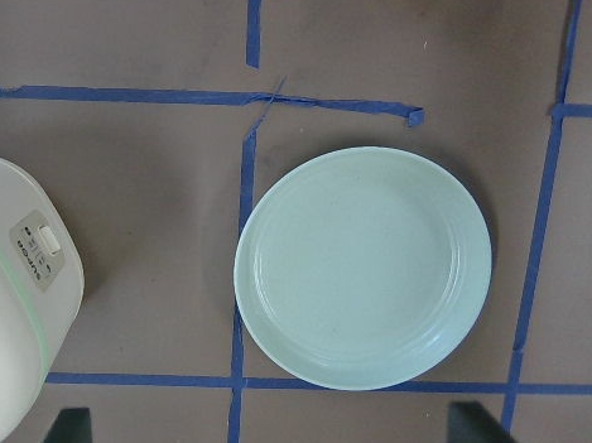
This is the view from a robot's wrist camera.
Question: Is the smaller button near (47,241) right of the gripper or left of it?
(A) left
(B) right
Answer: (A) left

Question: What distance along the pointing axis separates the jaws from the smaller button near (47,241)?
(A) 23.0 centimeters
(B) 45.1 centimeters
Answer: (A) 23.0 centimeters

